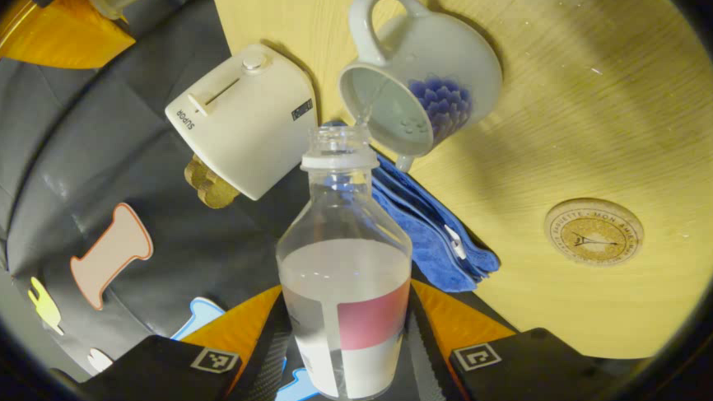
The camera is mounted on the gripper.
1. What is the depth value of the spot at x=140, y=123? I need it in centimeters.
39.5 cm
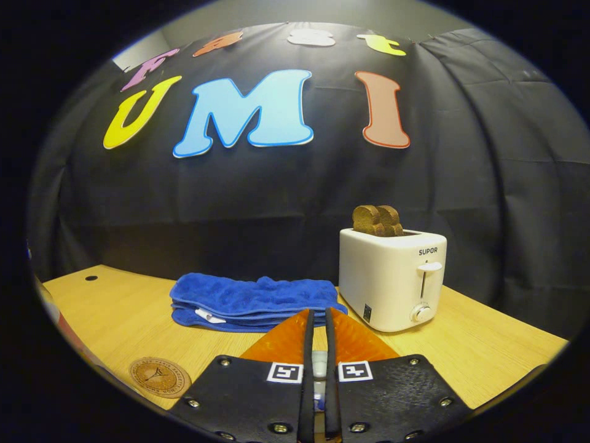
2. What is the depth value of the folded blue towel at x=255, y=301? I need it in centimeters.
31.0 cm
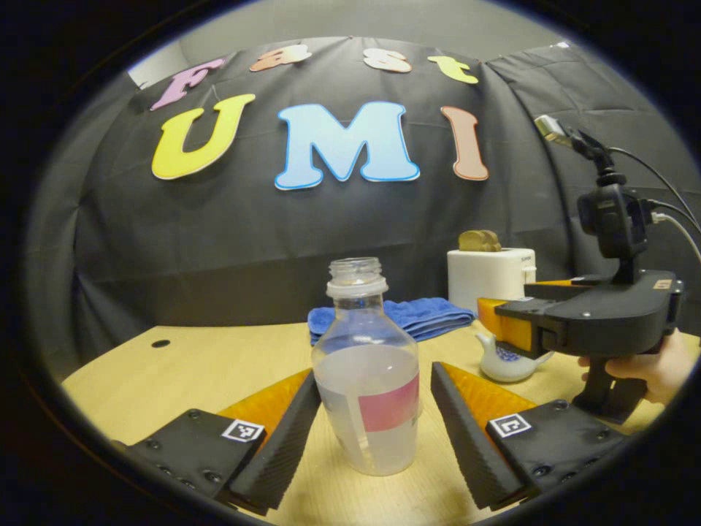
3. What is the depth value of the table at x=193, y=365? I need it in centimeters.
35.6 cm
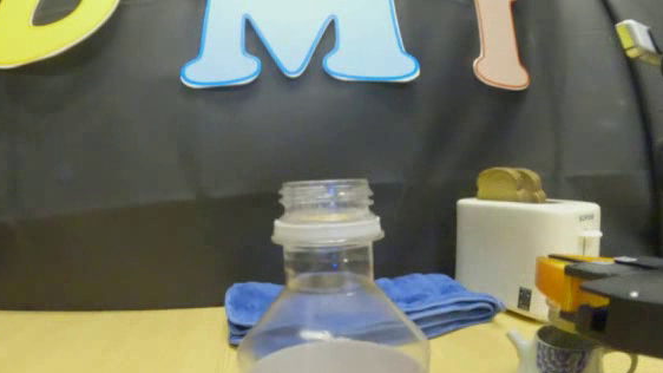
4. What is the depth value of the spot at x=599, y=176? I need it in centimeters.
67.0 cm
